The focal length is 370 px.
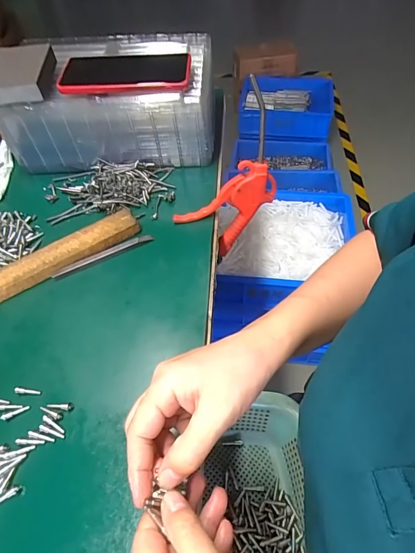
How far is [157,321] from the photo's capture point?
0.384 meters

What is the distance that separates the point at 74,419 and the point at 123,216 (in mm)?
234

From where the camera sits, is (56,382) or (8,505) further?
(56,382)

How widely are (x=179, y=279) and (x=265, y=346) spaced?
0.584 ft

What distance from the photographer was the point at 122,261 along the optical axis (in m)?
0.425

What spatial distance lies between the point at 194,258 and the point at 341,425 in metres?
0.267

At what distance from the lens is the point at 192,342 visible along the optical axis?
365 millimetres

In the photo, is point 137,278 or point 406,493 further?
point 137,278

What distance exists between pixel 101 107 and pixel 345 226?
26.18 inches

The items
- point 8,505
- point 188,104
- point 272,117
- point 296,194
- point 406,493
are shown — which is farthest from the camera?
point 272,117

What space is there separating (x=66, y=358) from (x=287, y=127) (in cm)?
138.9

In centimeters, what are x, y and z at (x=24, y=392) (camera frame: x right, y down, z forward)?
(-17.1, 10.8, 34.4)

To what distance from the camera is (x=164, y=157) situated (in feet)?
1.639

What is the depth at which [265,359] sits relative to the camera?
9.98 inches

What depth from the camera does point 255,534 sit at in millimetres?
375

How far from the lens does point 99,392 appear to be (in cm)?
34.1

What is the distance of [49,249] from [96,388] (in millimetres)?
177

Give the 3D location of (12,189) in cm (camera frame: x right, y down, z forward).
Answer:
(-27.1, -12.2, 51.1)

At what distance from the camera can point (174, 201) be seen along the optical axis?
1.575 ft

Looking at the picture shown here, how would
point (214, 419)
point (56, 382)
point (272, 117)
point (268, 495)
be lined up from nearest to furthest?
point (214, 419), point (56, 382), point (268, 495), point (272, 117)

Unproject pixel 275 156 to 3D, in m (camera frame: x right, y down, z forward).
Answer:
(0.286, -0.508, 1.546)

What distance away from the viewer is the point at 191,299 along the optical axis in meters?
0.399

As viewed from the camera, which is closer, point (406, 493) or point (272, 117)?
point (406, 493)
